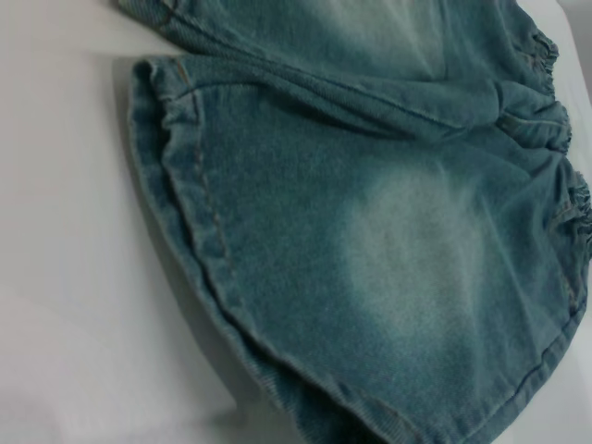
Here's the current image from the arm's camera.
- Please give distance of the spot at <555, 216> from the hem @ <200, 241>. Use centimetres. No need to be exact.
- 40 cm.
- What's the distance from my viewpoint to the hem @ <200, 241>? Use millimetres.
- 180 mm.
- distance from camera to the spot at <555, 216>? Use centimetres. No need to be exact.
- 49 cm.
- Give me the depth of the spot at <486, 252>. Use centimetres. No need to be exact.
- 35 cm.
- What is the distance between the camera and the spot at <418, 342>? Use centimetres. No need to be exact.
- 27 cm.
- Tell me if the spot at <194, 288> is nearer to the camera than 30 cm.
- Yes.
